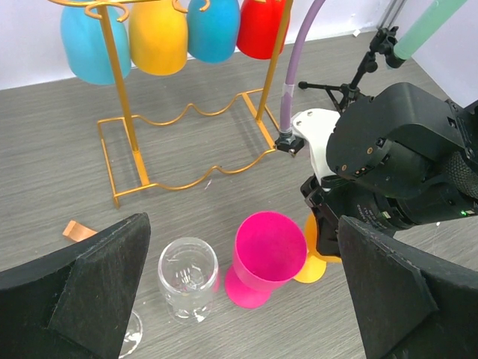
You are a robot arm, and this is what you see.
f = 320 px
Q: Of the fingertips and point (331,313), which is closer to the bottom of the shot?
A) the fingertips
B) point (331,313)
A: B
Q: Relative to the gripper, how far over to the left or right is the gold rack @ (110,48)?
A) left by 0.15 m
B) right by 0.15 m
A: A
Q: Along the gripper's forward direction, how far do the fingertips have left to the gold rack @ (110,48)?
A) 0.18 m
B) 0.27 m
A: B
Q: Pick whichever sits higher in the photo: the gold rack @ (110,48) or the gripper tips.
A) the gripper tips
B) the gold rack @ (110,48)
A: B
